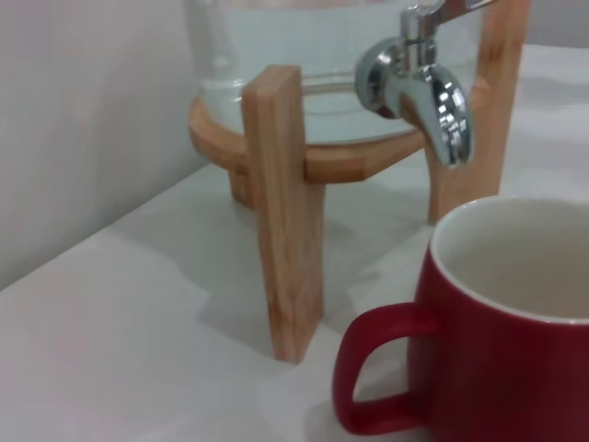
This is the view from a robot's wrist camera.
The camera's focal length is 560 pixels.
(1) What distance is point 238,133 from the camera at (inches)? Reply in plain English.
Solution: Measured from the camera, point 238,133 is 10.6 in away.
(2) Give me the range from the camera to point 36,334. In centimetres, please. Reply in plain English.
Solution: In camera coordinates, point 36,334 has a depth of 31.4 cm.
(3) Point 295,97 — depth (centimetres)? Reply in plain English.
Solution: Along the camera's viewing axis, point 295,97 is 22.7 cm out.
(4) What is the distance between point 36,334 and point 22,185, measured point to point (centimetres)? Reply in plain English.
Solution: A string stretched from point 36,334 to point 22,185 would measure 9.5 cm.
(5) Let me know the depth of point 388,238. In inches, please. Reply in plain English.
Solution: The depth of point 388,238 is 14.3 in.
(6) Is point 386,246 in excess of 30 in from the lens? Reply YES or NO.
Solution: NO.
